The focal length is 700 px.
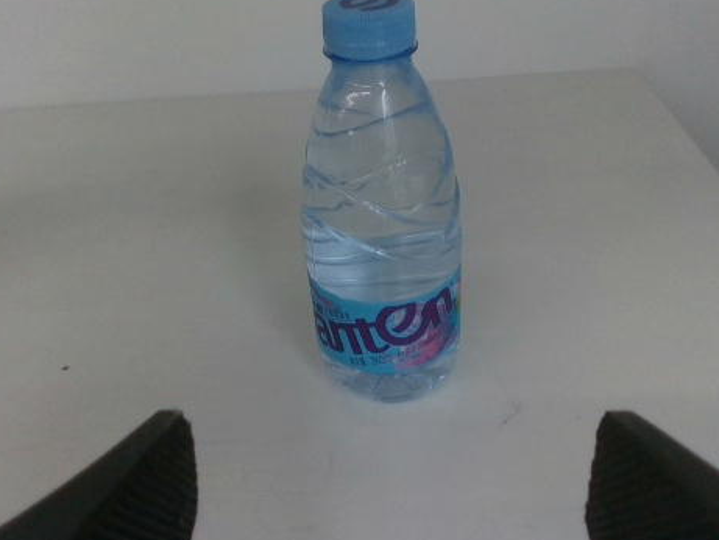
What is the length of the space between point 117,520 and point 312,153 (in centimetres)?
19.1

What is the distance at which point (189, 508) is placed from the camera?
0.377 feet

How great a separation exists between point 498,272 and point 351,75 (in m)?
0.190

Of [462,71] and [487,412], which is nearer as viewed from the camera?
[487,412]

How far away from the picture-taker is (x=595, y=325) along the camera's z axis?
35.5 cm

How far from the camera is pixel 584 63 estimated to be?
0.613 metres

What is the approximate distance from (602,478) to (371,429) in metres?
0.205

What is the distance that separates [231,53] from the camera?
23.97 inches

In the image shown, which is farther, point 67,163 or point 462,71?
point 462,71

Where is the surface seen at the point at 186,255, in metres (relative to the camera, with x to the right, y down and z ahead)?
(-0.106, -0.009, 0.430)

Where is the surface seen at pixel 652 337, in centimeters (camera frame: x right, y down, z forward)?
(14.2, 3.3, 34.5)

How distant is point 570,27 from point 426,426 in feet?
1.375

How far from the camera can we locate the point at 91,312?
389mm

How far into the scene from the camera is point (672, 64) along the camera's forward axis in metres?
0.612

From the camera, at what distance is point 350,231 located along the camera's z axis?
0.266 meters

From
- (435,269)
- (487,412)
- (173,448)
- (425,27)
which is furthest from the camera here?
(425,27)

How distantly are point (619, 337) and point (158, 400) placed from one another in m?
0.224

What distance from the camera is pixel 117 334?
0.373m

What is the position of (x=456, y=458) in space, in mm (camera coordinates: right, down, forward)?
(40, 79, 296)

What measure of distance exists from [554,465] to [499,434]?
0.085 feet

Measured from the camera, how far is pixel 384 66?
0.234m

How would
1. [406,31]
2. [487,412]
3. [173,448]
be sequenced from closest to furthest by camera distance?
[173,448], [406,31], [487,412]

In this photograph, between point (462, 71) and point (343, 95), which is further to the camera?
point (462, 71)
